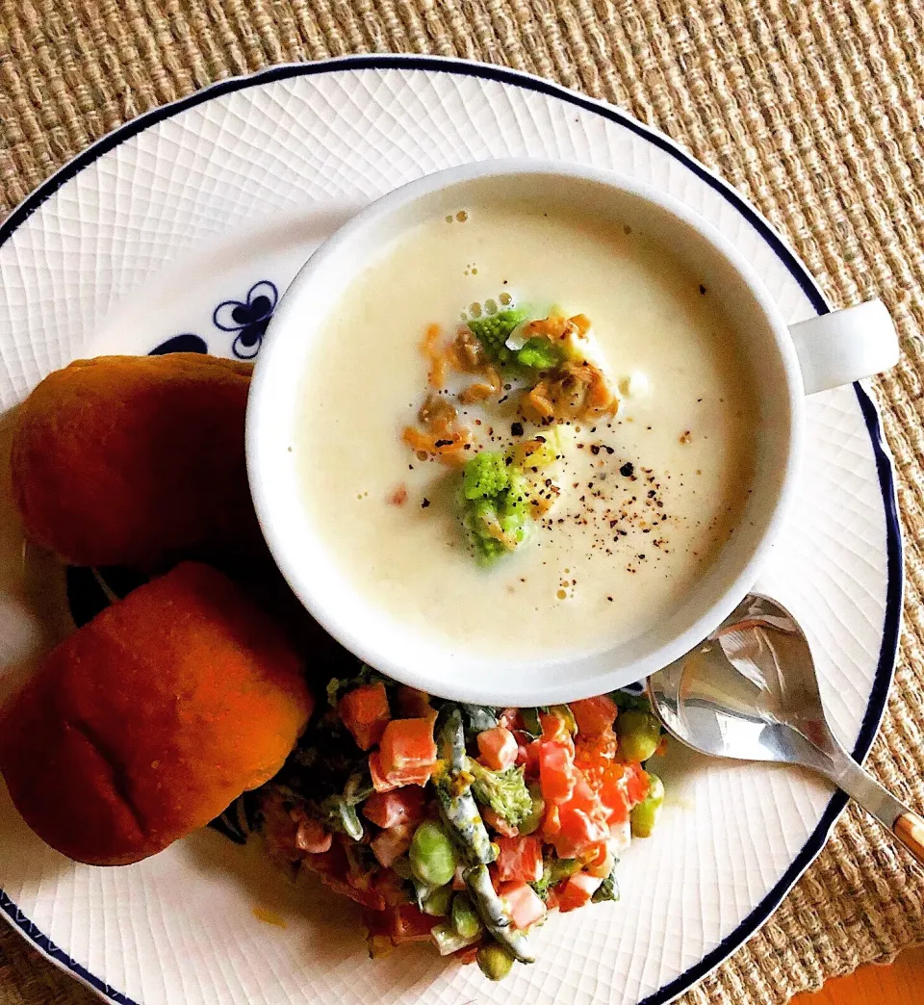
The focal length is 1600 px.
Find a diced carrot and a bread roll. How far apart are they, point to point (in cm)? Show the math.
Diced carrot: pixel (366, 713), depth ~ 37.9 cm
Bread roll: pixel (136, 461), depth ~ 36.8 cm
Difference across the image ~ 7.9 cm
Depth difference = 37.9 - 36.8 = 1.1 cm
Distance = sqrt(difference across the image**2 + depth difference**2) = sqrt(7.9**2 + 1.1**2) = 8.0 cm
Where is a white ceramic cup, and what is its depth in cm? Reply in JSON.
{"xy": [775, 420], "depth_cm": 34.5}
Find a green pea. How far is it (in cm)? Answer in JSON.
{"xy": [648, 809], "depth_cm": 39.8}
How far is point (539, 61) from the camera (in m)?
0.418
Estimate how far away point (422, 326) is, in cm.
34.4
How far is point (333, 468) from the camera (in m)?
0.345
